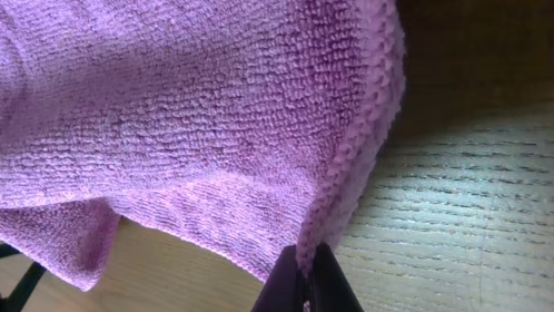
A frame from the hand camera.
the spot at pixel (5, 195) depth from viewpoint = 5.5 inches.
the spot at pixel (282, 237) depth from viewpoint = 4.9 inches.
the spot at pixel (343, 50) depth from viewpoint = 3.2 inches.
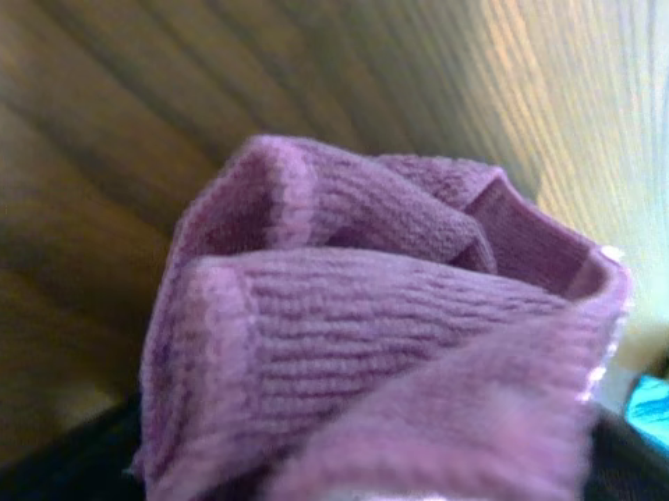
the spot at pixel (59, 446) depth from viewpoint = 2.7 inches.
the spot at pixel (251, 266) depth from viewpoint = 2.9 inches.
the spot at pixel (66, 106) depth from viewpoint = 2.8 inches.
